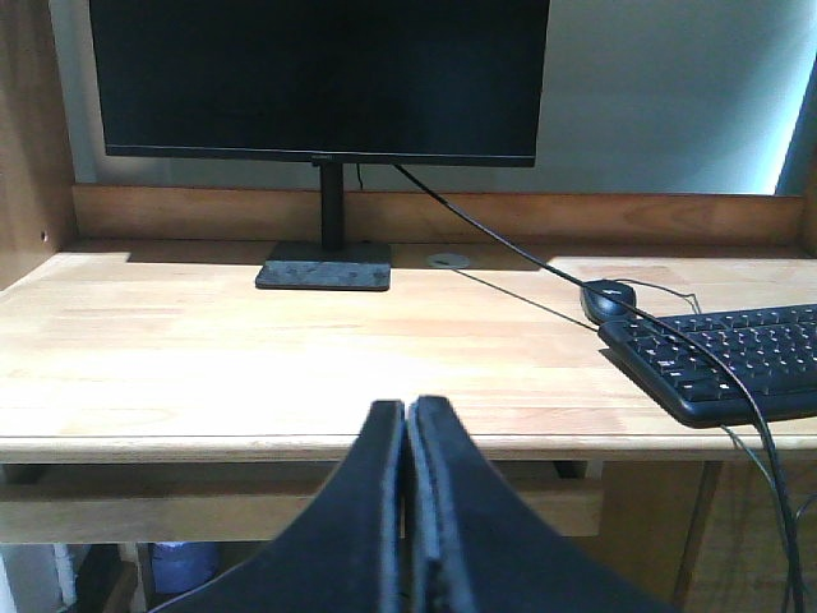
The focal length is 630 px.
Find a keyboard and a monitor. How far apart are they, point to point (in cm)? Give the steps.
Keyboard: at (734, 359), depth ≈ 60.5 cm
Monitor: at (321, 77), depth ≈ 77.1 cm
Difference in the image plane ≈ 52.6 cm
Depth difference = 77.1 − 60.5 = 16.6 cm
Straight-line distance = √(difference in the image plane² + depth difference²) = √(52.6² + 16.6²) = 55.2 cm
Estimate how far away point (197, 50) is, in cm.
75.5
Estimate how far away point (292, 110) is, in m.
0.782
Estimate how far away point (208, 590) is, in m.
0.062
